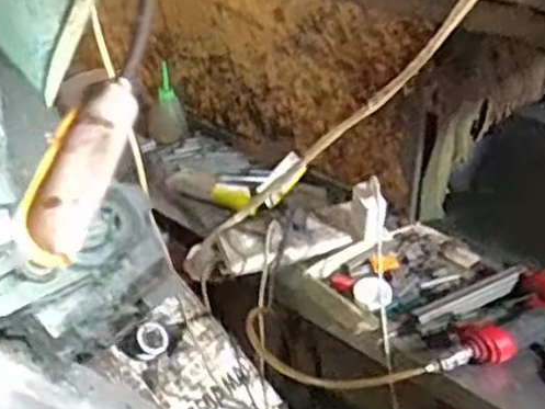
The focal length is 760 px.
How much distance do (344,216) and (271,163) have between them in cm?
20.5

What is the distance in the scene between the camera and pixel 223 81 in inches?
48.06

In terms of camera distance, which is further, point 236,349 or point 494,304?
point 236,349

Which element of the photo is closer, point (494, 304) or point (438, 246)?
point (494, 304)

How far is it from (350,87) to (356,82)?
0.013 meters

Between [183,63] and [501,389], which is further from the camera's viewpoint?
[183,63]

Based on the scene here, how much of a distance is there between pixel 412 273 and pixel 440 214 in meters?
0.121

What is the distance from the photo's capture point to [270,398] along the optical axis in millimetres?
1054

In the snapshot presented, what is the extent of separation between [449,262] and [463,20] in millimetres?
326

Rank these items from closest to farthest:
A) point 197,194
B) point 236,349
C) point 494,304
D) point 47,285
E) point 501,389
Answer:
point 47,285
point 501,389
point 494,304
point 236,349
point 197,194

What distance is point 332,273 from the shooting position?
3.356ft

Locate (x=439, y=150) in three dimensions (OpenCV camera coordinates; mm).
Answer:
(219, -70, 1059)

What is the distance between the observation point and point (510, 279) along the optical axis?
3.150 ft

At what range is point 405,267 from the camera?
1041 millimetres

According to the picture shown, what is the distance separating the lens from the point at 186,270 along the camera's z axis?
1.078 m

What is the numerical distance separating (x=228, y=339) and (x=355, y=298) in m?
0.197

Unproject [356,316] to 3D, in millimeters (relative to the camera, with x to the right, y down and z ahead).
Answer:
(103, 139, 954)

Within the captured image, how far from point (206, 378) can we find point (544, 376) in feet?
1.367

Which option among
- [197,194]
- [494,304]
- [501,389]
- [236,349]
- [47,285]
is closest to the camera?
[47,285]

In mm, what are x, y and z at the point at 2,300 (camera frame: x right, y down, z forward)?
(-155, 55, 420)

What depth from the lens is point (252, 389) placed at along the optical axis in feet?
3.424

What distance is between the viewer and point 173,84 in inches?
50.59

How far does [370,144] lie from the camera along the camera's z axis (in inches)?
42.35
